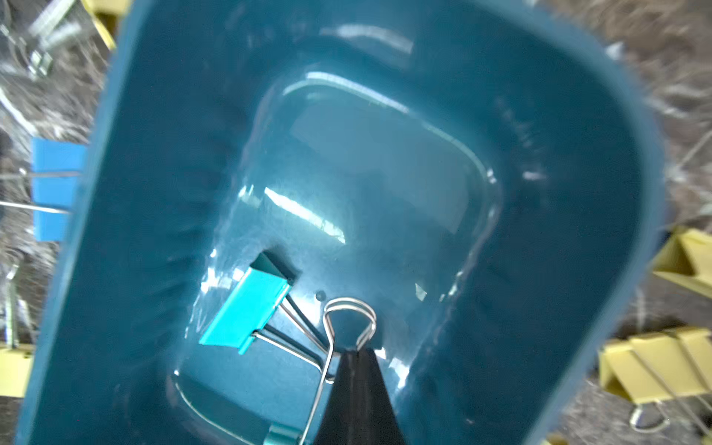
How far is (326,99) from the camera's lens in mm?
130

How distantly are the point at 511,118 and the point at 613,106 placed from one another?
0.032 meters

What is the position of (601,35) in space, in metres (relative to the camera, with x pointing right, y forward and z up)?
(0.122, 0.122, 0.086)

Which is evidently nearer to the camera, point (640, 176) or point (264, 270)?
point (640, 176)

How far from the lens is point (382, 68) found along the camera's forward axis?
0.366 feet

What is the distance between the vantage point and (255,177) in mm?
136

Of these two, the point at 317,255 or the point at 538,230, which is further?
the point at 317,255

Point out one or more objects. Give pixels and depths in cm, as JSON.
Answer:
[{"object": "storage box", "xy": [146, 192], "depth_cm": 9.2}]

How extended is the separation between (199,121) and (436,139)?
10.9 cm

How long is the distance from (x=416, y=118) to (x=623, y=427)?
206mm

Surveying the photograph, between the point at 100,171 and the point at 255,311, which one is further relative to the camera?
the point at 255,311

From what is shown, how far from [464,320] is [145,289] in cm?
15.4

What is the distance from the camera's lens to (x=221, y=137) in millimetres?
114

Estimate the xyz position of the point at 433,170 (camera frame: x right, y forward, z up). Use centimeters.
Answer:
(4.2, 13.1, 2.6)

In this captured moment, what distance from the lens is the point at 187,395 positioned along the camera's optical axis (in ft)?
0.508

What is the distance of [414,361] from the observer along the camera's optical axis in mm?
144

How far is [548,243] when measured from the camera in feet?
0.328

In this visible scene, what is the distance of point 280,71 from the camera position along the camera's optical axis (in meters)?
0.118
